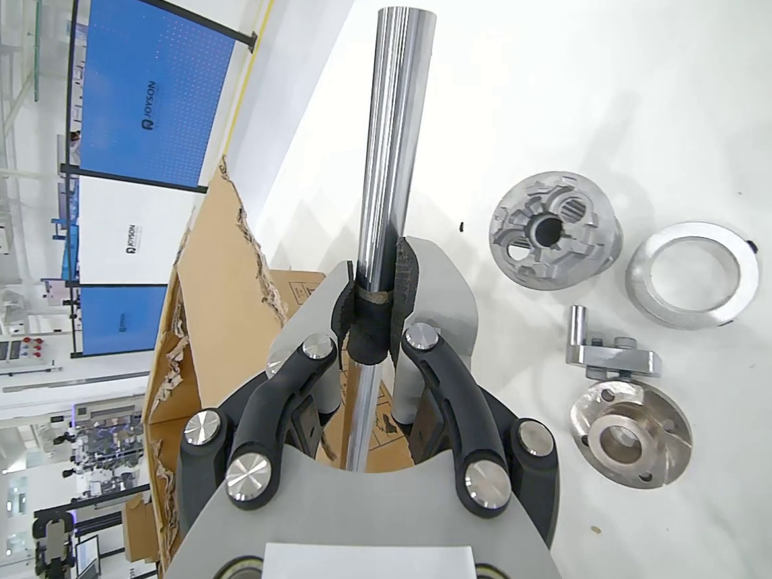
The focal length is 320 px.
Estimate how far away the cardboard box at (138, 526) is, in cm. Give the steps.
Actual span ≈ 22.4 cm
Opposite edges: (134, 495), (143, 558)
Apparent span = √((143 − 134)² + (558 − 495)²) = 64 px
Depth = focal length × actual span / apparent span = 320 × 22.4 / 64 = 112.0 cm
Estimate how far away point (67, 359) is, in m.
3.50
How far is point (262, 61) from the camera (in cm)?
224.9
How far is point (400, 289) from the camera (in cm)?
11.2
